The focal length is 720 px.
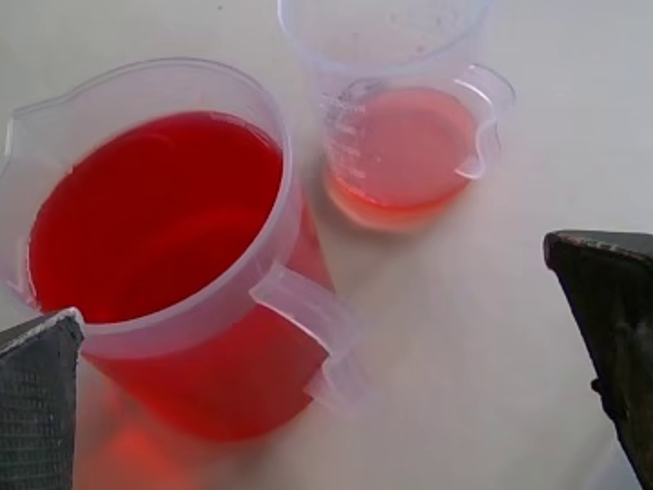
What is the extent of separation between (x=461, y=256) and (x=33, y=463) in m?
0.207

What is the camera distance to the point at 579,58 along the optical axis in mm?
310

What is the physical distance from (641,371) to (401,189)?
18.5cm

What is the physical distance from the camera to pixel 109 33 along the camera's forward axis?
0.371 meters

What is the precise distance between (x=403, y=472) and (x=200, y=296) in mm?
108

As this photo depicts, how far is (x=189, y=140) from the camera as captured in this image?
21.1cm

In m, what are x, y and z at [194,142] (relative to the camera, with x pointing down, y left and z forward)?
(-0.030, 0.039, 0.211)

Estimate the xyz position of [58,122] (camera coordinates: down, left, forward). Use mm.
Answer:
(-36, 78, 204)

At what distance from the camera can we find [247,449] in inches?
9.33

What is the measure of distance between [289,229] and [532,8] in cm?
20.5

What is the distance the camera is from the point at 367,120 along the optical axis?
250mm

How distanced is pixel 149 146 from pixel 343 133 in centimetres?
7.4

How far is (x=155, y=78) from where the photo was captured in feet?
0.676

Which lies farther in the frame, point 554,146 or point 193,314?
point 554,146

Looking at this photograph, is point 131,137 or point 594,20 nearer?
point 131,137

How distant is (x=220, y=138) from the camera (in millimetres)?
208

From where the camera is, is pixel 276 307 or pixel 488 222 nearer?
pixel 276 307

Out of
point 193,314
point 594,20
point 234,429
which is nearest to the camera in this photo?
point 193,314

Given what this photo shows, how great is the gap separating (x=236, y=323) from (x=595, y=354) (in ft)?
0.305

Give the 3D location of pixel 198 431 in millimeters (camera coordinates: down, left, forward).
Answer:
(61, 42, 231)

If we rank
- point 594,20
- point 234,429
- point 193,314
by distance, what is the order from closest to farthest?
1. point 193,314
2. point 234,429
3. point 594,20

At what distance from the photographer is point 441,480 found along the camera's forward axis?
0.227 metres

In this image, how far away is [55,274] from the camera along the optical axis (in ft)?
0.645
